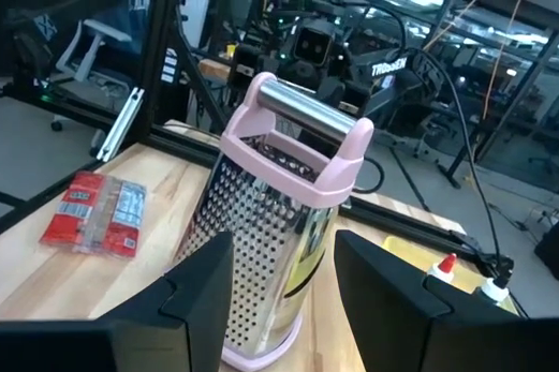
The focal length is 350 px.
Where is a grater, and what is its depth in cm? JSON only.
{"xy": [278, 188], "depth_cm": 27.1}
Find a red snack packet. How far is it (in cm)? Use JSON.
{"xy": [94, 225], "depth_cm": 43.2}
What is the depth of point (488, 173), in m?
4.610
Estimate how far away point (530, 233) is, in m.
3.583
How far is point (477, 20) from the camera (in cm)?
395.0
